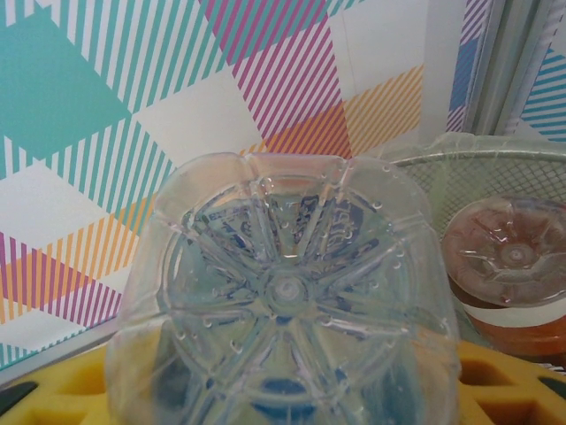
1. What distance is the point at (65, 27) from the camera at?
Maybe 22 centimeters.
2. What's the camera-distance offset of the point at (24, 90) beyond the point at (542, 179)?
Something like 9 centimeters.
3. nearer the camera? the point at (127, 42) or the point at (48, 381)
The point at (48, 381) is nearer the lens.
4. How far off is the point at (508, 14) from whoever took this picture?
Maybe 30 centimeters.
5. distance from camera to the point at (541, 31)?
Maybe 31 centimeters.
